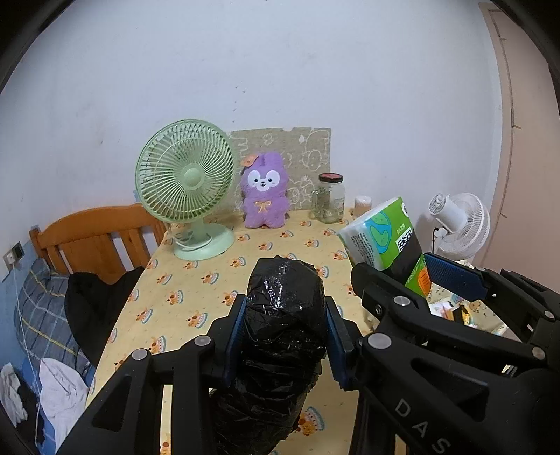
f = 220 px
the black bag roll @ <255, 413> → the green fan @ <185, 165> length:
15.6 in
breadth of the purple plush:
4.9 in
